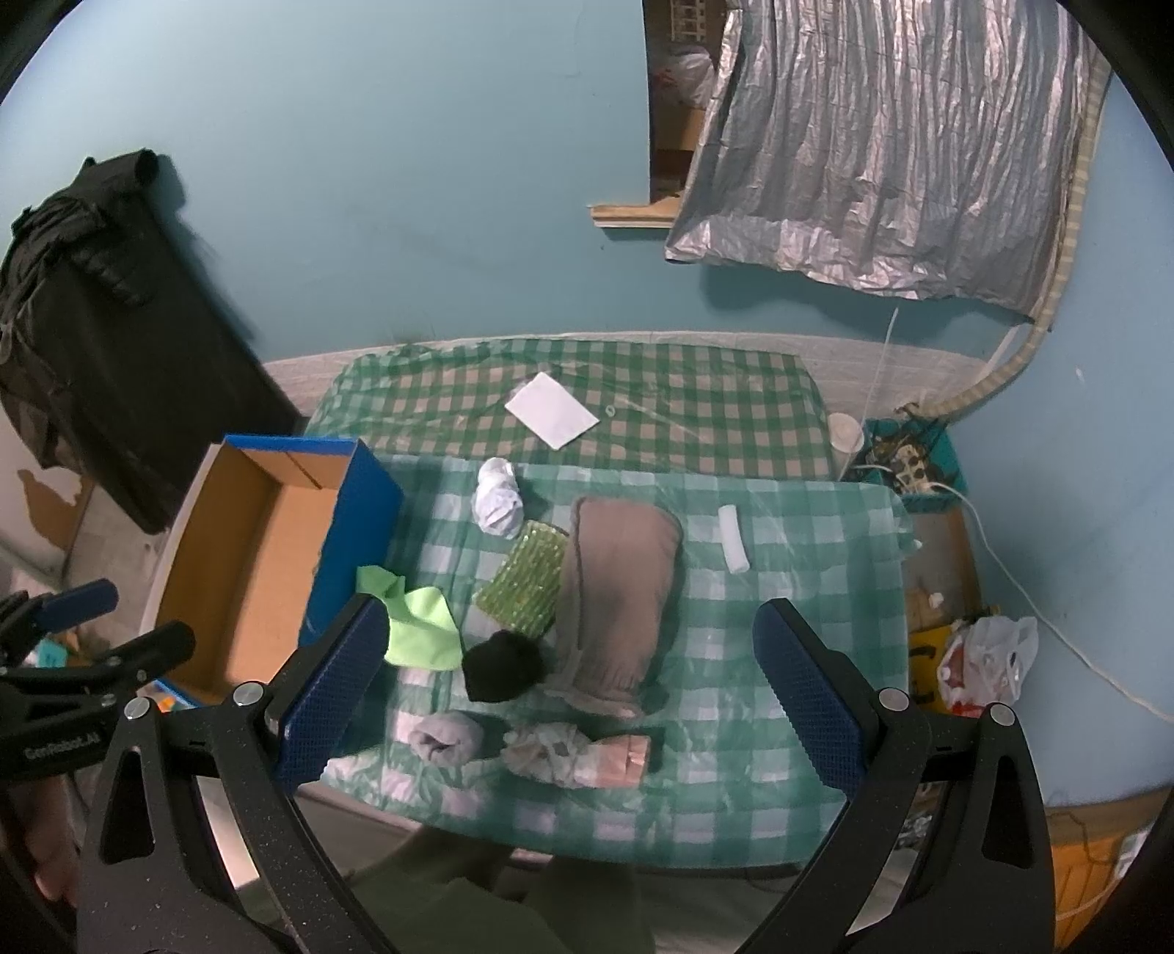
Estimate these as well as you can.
In image pixels, stepping by dx = x of the black sock at (507, 665) minus x of the silver tarp at (881, 147) moves you which way, right or left? -> Left
Would sliding the green bubble pouch at (525, 584) leftward in the image start closing the horizontal gap to the silver tarp at (881, 147)? -> No
Suppose a haze effect is added that grows stronger toward the top of the picture; which of the silver tarp at (881, 147) or the green bubble pouch at (525, 584) looks hazier? -> The silver tarp
Which has less clearance from the photo's top edge, the silver tarp at (881, 147) or the small white roll at (732, 538)? -> The silver tarp
After trading the spots of the small white roll at (732, 538) and the grey rolled sock at (445, 738), which way would the small white roll at (732, 538) have moved in the picture, left or right? -> Left
